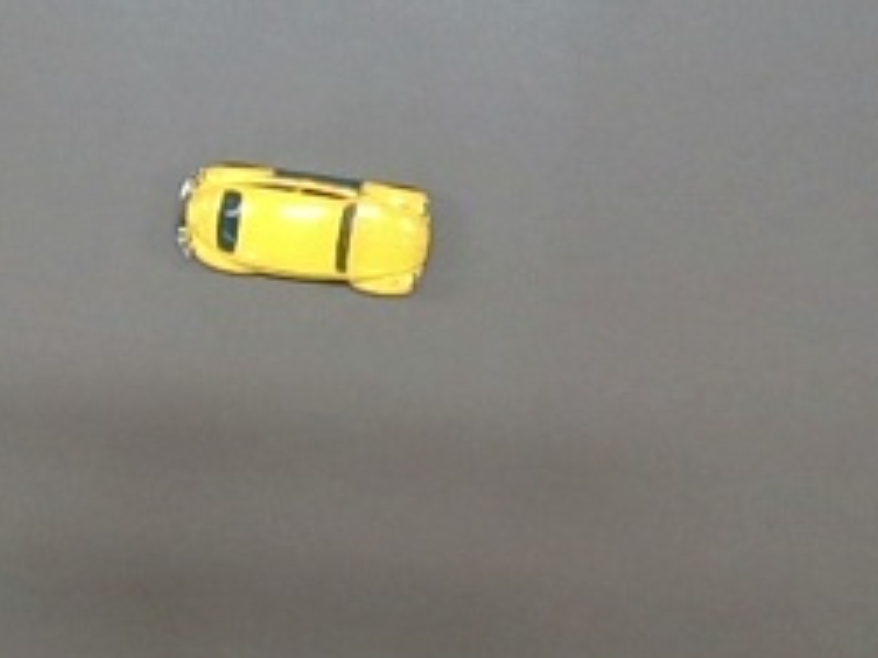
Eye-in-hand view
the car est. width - 45 millimeters
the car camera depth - 573 millimeters
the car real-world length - 109 millimeters
